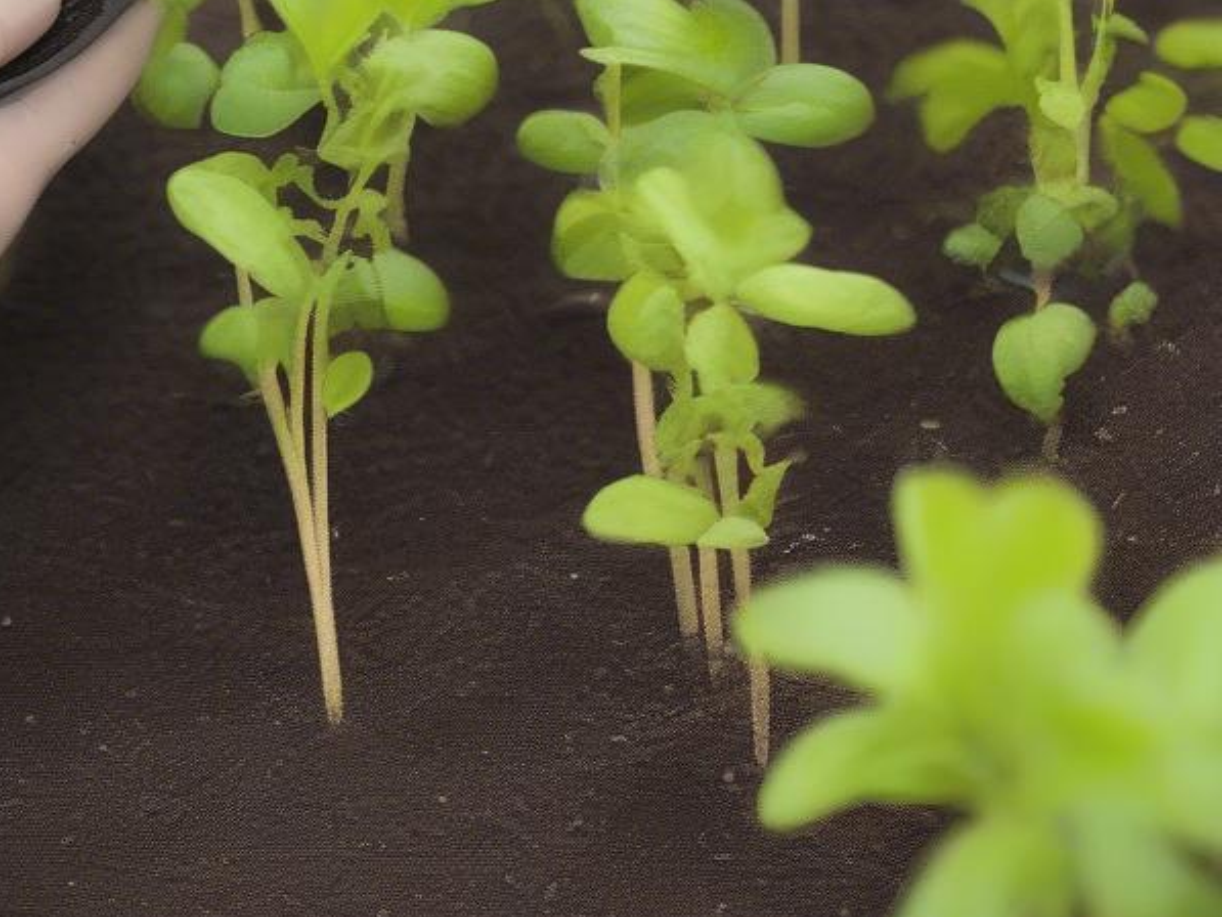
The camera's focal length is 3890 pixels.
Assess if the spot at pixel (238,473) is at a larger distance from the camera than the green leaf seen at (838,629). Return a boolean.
True
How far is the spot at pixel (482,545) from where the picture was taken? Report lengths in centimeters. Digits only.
105.3
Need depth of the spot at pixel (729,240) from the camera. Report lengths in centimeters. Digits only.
88.7
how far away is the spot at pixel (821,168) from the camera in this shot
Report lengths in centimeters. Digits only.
116.4
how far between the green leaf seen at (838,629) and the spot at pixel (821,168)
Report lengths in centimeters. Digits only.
47.6
